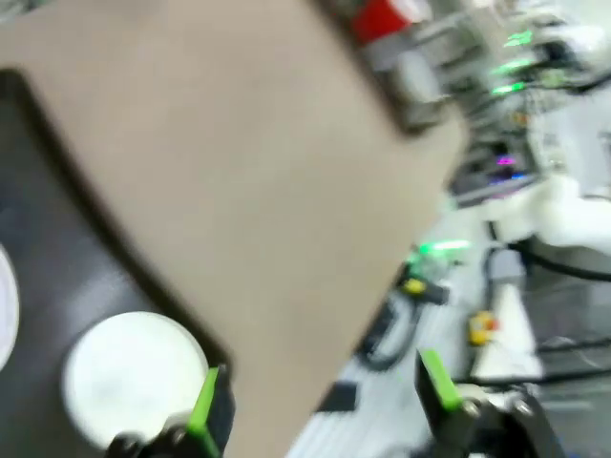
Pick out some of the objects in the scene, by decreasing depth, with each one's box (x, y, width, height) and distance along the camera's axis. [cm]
1. red and white can: [351, 0, 79, 45]; 57.0 cm
2. white round plate: [63, 312, 145, 137]; 25.9 cm
3. black tray: [0, 71, 229, 387]; 25.4 cm

